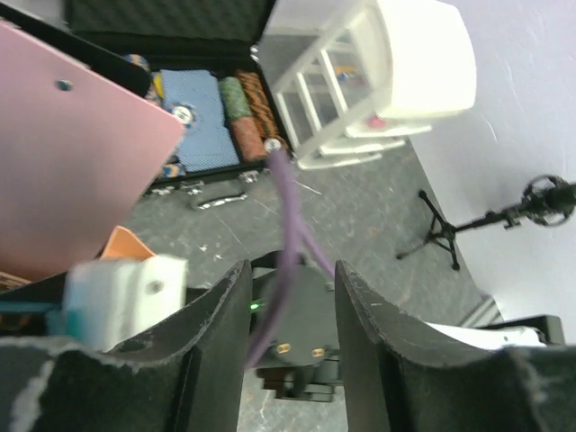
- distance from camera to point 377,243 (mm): 768
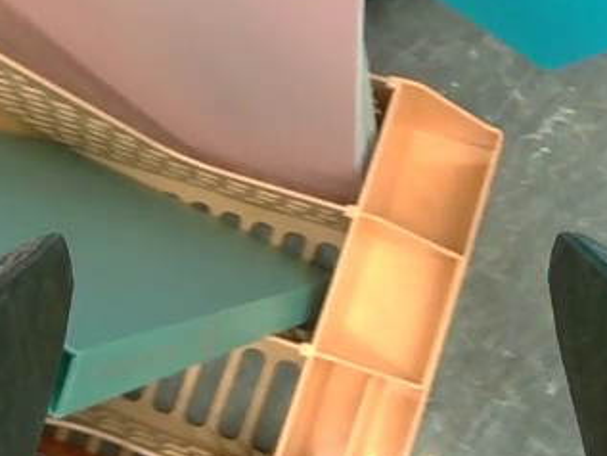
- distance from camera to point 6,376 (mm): 121
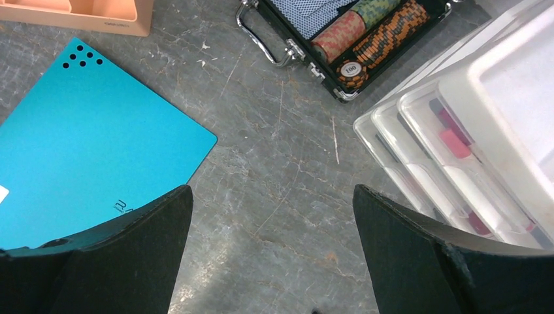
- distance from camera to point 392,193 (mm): 413
